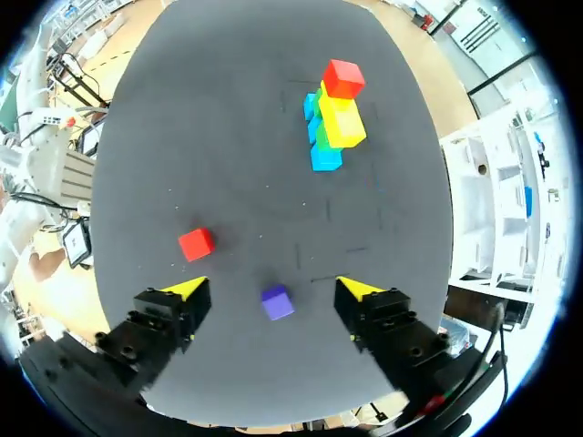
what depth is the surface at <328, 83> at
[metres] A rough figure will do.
~0.16m
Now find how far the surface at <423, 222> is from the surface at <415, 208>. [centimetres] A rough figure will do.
~3cm
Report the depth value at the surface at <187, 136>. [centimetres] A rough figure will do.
~23cm
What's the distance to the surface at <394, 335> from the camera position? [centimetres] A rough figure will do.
~5cm
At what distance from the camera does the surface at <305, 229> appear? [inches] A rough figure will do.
~10in
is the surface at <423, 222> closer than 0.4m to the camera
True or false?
true
